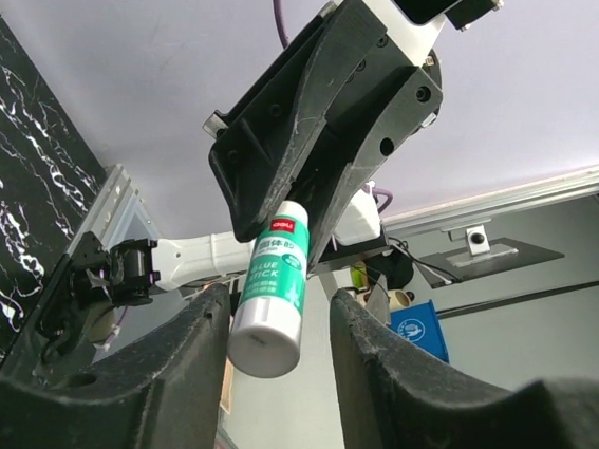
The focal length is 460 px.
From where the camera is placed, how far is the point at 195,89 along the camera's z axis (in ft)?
2.533

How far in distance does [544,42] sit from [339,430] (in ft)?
7.660

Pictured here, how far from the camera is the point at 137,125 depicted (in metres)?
0.813

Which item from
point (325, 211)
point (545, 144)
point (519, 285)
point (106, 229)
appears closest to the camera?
point (325, 211)

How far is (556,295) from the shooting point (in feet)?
10.047

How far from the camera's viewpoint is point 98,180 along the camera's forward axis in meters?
0.803

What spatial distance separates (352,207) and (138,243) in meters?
0.304

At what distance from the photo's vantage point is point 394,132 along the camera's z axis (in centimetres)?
21.3

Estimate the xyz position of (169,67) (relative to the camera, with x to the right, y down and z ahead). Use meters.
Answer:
(-0.214, -0.259, 0.746)

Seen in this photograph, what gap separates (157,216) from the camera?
0.955m

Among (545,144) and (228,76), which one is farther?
(545,144)

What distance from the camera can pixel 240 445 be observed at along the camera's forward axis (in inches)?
102.30

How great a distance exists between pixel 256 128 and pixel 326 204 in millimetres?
59

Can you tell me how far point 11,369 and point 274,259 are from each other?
53.2 cm

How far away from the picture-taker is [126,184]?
875 millimetres

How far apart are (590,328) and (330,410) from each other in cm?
170.0

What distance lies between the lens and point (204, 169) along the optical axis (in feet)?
2.893

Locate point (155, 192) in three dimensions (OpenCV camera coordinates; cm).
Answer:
(-29.1, -6.4, 91.5)

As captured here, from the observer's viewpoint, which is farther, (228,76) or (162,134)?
(162,134)

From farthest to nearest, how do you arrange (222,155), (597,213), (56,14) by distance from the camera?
1. (597,213)
2. (56,14)
3. (222,155)

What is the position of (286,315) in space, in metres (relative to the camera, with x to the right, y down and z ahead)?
(-0.003, 0.024, 0.123)

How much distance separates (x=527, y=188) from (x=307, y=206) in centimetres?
84.4

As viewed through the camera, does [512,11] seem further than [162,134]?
No
